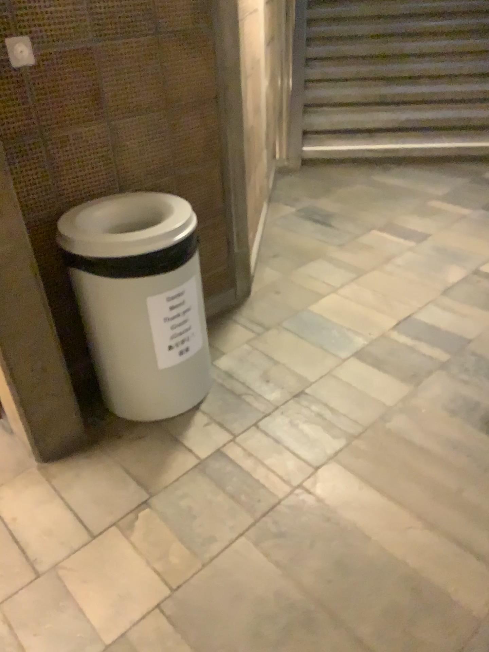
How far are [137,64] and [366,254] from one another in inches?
66.5

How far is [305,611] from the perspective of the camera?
1.36 metres

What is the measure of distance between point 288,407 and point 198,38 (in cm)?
145

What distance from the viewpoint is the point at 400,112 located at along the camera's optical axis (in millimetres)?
4621

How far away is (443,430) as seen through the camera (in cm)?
187

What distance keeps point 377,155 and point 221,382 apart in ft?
10.2

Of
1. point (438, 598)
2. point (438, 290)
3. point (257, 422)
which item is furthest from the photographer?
point (438, 290)

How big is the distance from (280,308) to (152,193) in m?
0.92

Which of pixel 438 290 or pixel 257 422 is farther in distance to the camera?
pixel 438 290

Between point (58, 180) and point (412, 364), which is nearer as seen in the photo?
point (58, 180)

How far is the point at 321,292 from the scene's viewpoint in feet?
8.94

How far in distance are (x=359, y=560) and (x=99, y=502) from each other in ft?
2.66

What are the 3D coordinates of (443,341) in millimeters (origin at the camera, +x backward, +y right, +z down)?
(-2318, 869, 97)

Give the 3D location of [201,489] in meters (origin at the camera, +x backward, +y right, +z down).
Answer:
(-1.71, -0.14, 0.55)

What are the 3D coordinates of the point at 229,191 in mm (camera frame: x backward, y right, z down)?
(-2404, -64, -577)

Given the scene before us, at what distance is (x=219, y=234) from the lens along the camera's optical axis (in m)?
2.48

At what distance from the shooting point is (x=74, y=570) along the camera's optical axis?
149 cm

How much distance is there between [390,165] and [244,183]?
82.9 inches

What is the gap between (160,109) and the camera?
202 cm

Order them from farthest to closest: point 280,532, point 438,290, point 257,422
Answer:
point 438,290 → point 257,422 → point 280,532

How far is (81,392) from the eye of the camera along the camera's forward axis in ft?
6.46

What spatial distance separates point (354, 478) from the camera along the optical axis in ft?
5.62

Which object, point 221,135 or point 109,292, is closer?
point 109,292
